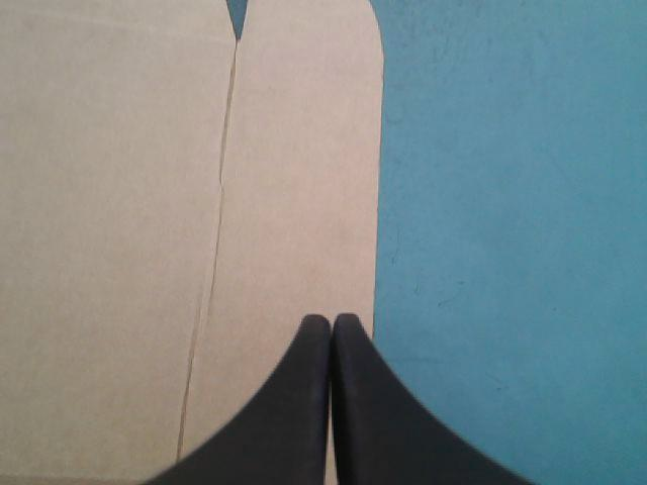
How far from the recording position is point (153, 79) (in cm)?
32.6

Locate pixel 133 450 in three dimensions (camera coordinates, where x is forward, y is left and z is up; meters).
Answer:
(0.263, 0.098, -0.121)

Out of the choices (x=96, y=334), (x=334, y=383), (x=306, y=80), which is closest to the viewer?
(x=334, y=383)

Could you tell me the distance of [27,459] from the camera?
0.847 ft

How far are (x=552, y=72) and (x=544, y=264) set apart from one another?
0.138m

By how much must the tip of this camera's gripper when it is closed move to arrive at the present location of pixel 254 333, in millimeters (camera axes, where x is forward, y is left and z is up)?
(164, 40, -34)

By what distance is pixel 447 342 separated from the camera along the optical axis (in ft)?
0.967

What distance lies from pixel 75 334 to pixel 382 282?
6.94 inches

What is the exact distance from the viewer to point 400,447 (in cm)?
6.8

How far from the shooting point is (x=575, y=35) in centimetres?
36.1

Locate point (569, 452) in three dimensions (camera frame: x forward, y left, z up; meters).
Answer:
(0.282, -0.138, -0.131)

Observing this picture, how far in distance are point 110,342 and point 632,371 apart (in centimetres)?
30.0

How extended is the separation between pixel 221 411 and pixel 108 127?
18.5 centimetres

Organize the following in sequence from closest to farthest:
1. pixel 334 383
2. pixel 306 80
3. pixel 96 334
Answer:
pixel 334 383 < pixel 96 334 < pixel 306 80

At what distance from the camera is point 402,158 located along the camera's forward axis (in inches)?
12.89

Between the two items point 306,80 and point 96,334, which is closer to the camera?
point 96,334

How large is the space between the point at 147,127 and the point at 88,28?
83 mm

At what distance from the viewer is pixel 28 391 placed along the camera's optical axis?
0.877 feet

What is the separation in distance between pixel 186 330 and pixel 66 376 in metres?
0.066

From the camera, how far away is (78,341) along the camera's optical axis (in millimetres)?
276

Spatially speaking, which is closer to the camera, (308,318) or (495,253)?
(308,318)

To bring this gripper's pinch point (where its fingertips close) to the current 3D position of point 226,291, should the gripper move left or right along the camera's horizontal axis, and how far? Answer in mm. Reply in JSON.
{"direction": "left", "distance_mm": 57}

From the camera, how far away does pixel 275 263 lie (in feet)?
0.983

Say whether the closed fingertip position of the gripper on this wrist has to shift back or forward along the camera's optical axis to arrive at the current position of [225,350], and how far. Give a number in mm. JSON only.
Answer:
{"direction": "forward", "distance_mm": 159}

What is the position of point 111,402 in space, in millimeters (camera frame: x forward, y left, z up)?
(269, 112, -98)

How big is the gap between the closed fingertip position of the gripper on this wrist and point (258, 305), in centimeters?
17.4

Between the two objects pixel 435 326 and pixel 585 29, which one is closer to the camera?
pixel 435 326
